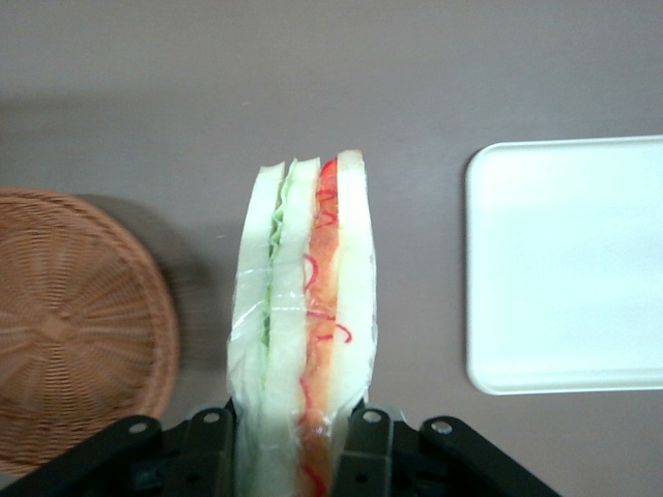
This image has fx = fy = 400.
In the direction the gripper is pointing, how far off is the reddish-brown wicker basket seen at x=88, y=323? about 25.7 cm
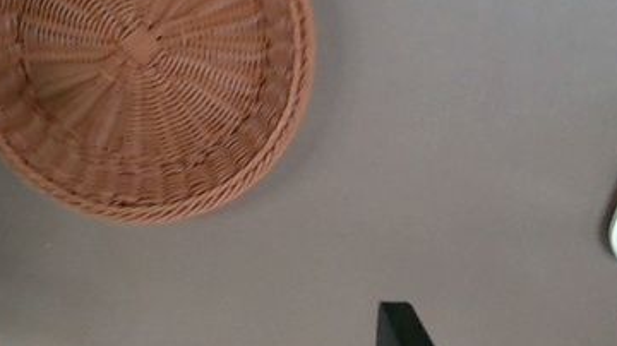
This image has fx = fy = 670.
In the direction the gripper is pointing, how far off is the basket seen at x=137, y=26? about 41.9 cm
